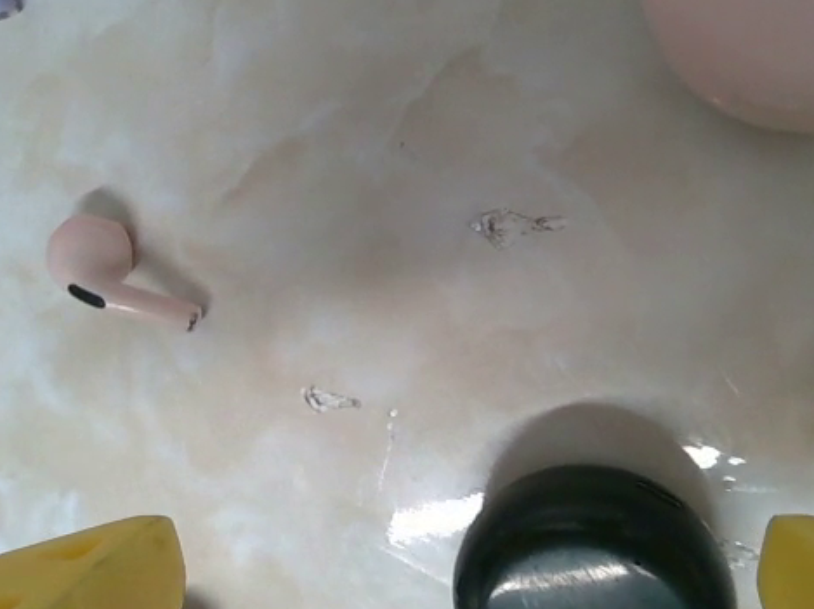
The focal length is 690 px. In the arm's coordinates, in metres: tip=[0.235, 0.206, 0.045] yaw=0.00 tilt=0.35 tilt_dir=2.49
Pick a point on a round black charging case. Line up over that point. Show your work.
Round black charging case: pixel (596, 587)
Spot straight below the gripper: (525, 433)
Gap right in the picture ~ 0.015 m
Gap up in the picture ~ -0.018 m
Picture right, in the arm's axes = (cos(yaw), sin(yaw)) = (cos(0.00), sin(0.00)) = (1.000, 0.000)
Picture up, in the arm's axes = (-sin(yaw), cos(yaw)) = (0.000, 1.000)
Move = gap right * picture right + gap up * picture up = 0.015 * (1.000, 0.000) + (-0.018) * (0.000, 1.000) = (0.015, -0.018) m
Target = tip + move = (0.235, 0.206) + (0.015, -0.018) = (0.250, 0.188) m
Length of the move = sqrt(0.015**2 + (-0.018)**2) = 0.023 m
Already lined up (within 0.02 m)? 0.023 >= 0.02, so no
